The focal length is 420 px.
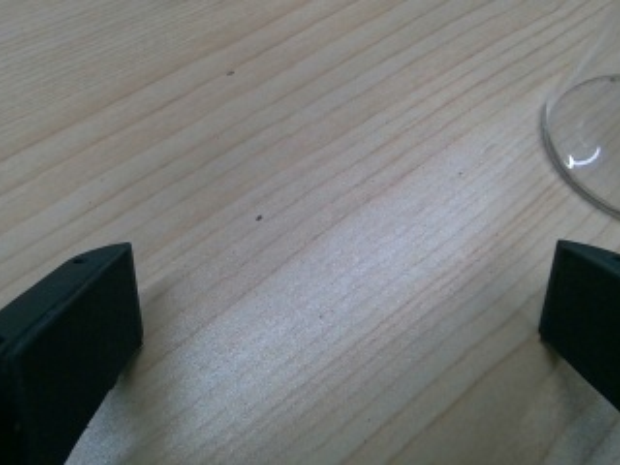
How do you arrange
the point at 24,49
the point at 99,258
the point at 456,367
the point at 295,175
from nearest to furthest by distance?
the point at 99,258
the point at 456,367
the point at 295,175
the point at 24,49

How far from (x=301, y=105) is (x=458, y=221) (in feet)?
0.189

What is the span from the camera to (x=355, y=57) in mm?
138

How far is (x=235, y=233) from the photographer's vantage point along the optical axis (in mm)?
109

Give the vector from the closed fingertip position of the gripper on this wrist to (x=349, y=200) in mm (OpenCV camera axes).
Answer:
(5, -16, 1)

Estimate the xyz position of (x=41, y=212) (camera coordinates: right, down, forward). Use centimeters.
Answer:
(-7.3, -0.6, 11.1)

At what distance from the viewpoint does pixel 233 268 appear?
105 millimetres

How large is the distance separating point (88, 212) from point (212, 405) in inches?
2.43

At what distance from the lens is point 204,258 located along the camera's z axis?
0.106 m

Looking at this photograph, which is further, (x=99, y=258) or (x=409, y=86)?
(x=409, y=86)

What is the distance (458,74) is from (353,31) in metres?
0.038

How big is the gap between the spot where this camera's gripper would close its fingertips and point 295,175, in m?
0.026

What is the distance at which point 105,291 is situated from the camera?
0.235 feet

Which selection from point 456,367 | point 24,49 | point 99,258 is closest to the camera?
point 99,258

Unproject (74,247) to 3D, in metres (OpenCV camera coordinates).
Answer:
(-0.061, 0.004, 0.107)

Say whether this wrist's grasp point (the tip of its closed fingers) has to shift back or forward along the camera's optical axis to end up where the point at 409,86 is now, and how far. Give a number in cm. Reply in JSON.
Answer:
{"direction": "forward", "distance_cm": 1.9}

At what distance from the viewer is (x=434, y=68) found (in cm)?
13.7

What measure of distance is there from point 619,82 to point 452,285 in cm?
9.2

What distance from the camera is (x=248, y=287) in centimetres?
10.3

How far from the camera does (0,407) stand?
52mm

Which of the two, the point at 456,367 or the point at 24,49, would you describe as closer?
the point at 456,367

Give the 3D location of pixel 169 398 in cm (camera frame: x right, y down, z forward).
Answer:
(-3.1, 3.7, 9.2)

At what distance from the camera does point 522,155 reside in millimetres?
122

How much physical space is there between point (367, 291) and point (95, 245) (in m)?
0.071

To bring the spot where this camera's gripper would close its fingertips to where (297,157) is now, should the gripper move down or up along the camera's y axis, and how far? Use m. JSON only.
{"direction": "up", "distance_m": 0.029}

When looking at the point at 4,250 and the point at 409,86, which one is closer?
the point at 4,250

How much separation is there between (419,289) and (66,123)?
11.3 centimetres
